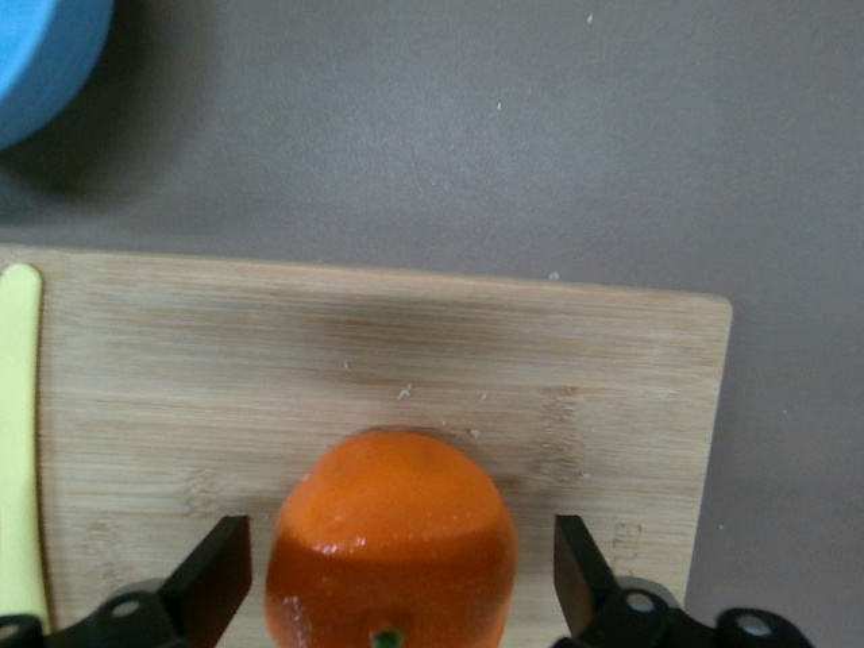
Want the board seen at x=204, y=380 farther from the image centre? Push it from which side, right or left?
Right.
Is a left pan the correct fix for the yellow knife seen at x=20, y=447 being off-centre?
Yes.
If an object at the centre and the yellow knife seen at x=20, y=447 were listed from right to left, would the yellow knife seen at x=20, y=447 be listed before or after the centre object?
After.
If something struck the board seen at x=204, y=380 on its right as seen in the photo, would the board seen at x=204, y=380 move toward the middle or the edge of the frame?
The edge.
